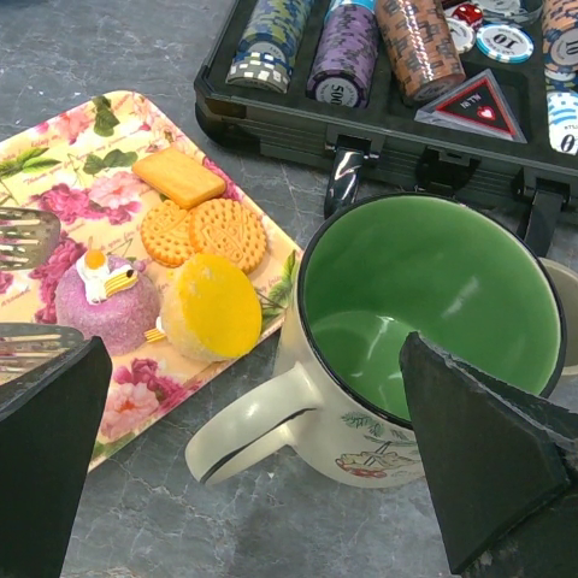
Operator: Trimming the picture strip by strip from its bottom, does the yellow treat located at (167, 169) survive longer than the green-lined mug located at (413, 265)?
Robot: Yes.
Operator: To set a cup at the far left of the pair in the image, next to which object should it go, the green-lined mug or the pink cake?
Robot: The pink cake.
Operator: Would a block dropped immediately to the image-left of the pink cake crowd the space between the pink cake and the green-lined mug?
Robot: No.
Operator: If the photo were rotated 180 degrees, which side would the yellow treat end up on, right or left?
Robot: Right.
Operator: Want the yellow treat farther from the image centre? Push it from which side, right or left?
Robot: Right.
